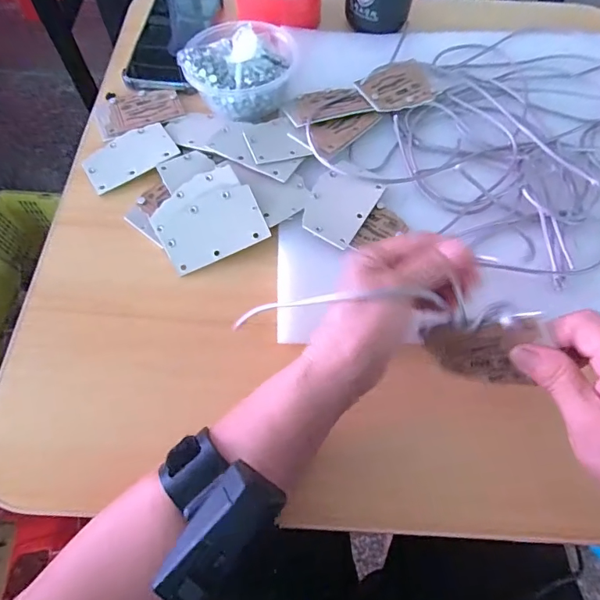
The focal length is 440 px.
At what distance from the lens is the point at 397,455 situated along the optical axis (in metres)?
0.32

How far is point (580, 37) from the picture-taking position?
0.50 meters

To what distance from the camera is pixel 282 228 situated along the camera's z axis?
0.38 meters

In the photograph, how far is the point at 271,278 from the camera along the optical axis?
14.50 inches

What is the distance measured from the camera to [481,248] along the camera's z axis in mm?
377

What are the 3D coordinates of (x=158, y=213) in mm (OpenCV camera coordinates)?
(-122, -75, 381)

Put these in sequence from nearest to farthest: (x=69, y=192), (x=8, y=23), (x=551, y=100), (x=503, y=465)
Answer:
(x=503, y=465) < (x=69, y=192) < (x=551, y=100) < (x=8, y=23)

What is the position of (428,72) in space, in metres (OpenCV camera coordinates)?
(0.132, -0.234, 0.451)

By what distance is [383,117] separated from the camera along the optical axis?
42.5 cm

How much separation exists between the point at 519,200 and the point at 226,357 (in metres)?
0.29

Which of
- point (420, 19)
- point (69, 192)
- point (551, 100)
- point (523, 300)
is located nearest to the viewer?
point (523, 300)

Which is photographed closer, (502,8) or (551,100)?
(551,100)

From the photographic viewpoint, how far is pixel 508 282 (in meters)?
0.36

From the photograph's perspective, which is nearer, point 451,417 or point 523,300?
point 451,417

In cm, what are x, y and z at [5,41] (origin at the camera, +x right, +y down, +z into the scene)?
(-98.6, -86.6, 146.8)

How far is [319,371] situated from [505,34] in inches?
18.36

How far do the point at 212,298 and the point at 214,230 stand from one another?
5.8cm

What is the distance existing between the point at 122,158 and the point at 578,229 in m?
0.42

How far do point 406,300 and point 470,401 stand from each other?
0.10m

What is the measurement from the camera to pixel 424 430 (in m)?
0.32

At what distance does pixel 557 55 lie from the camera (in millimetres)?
479

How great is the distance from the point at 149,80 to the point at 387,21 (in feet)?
0.88

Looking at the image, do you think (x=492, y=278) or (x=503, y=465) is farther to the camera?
(x=492, y=278)
